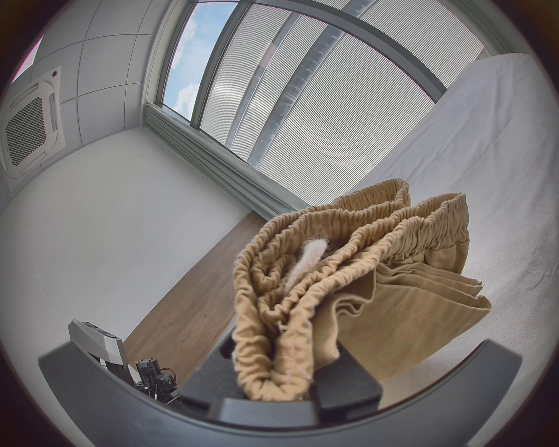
Seen from the camera, of pixel (265, 132) and pixel (151, 223) the further one is pixel (265, 132).
Depth comparison of pixel (277, 134) and pixel (164, 300): the farther is pixel (277, 134).
Measured in 3D, the distance from pixel (239, 135) to pixel (265, 132) is 27 centimeters.
From the lens, pixel (309, 196) is about 128 centimeters away.
The depth of pixel (239, 135) is 123 centimeters.
Seen from the camera, pixel (190, 301) lies at a depth of 75 centimeters.
